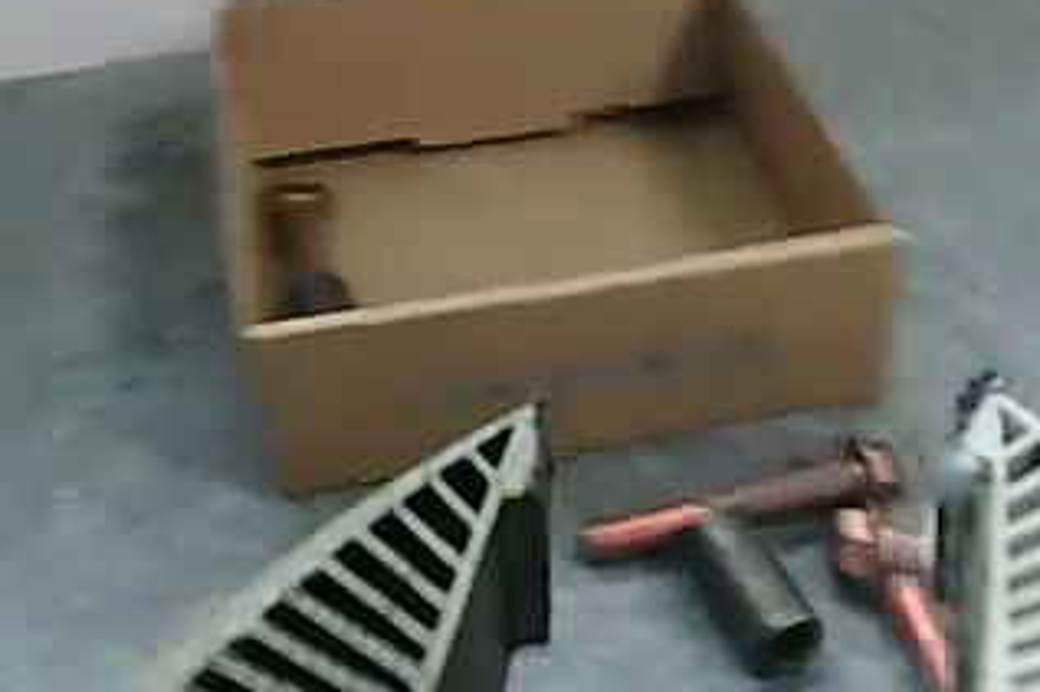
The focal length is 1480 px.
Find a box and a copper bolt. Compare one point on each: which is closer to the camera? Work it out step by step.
Box: at (598, 204), depth ≈ 43.6 cm
Copper bolt: at (861, 473), depth ≈ 33.8 cm
Comparison: 33.8 < 43.6
Answer: copper bolt
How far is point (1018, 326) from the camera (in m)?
0.399
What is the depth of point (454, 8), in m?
0.443
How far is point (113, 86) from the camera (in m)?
0.491
